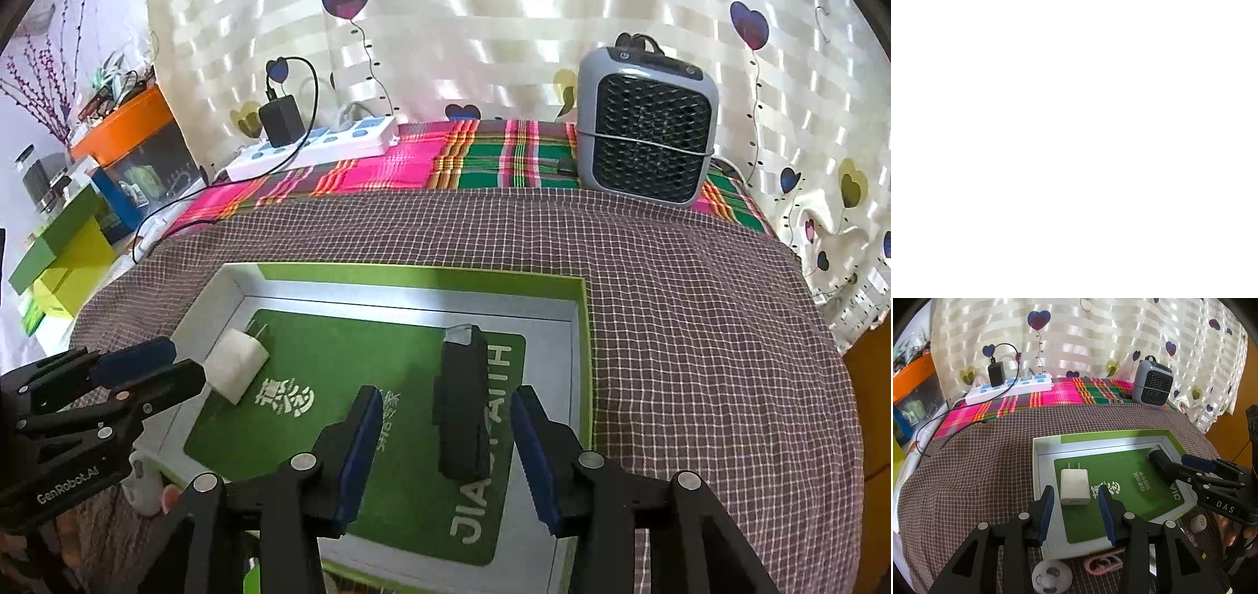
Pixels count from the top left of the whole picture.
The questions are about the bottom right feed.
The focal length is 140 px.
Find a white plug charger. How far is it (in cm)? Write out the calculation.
Pixel: (1075, 487)
Edges: (1075, 468), (1075, 505)
Span in pixels = 505 − 468 = 37 px
Real span ≈ 4.3 cm
Distance from the camera = focal length × real span / span in pixels = 140 × 4.3 / 37 = 16.3 cm
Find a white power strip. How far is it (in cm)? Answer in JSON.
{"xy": [1024, 388], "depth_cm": 32.1}
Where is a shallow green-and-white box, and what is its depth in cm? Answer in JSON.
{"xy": [1098, 440], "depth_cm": 20.4}
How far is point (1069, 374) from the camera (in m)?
0.417
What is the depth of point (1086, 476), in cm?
16.3
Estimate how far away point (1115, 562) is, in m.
0.107
